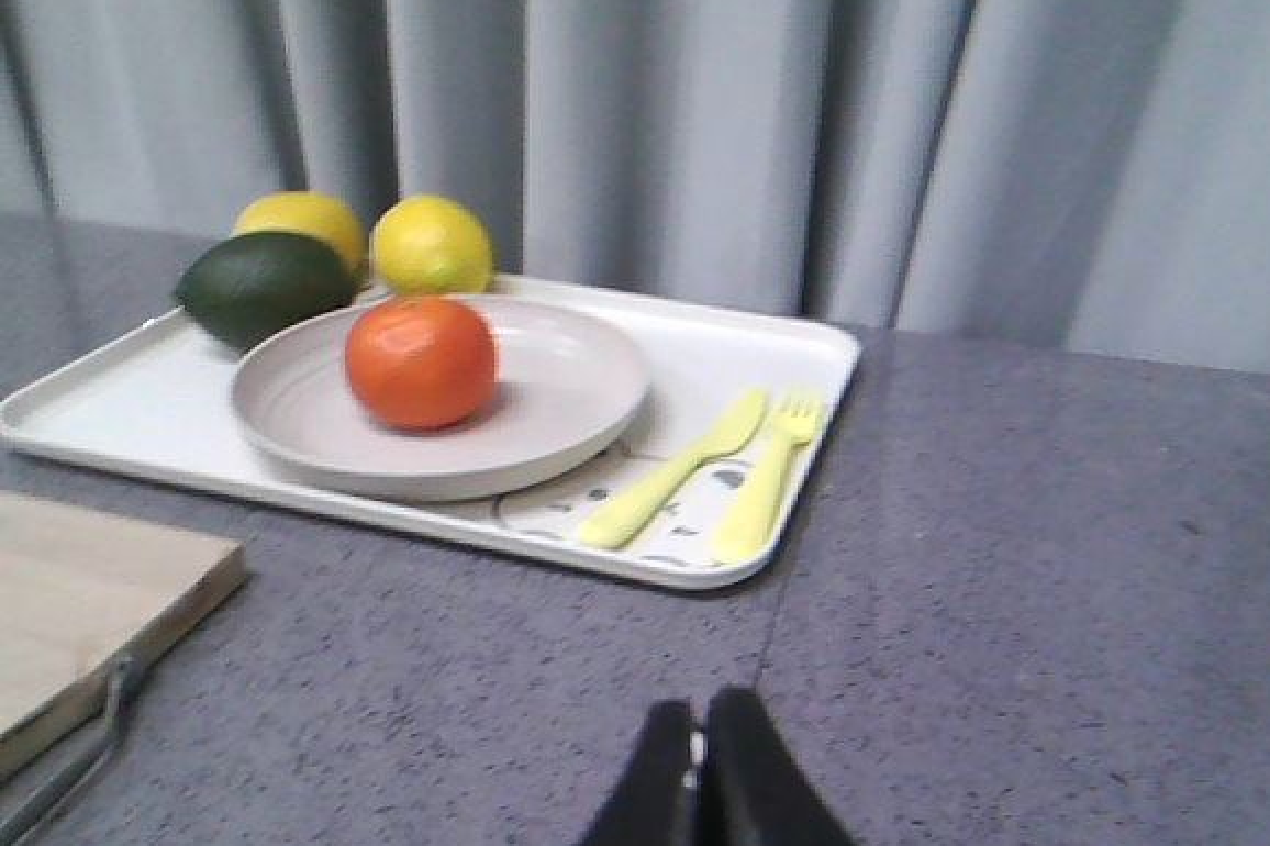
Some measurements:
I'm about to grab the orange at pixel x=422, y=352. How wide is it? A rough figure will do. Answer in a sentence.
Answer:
A grasp on the orange at pixel x=422, y=352 requires a jaw opening of about 0.07 m.
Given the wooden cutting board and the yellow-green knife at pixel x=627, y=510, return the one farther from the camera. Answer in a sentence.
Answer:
Of the pair the wooden cutting board and the yellow-green knife at pixel x=627, y=510, the one farther out is the yellow-green knife.
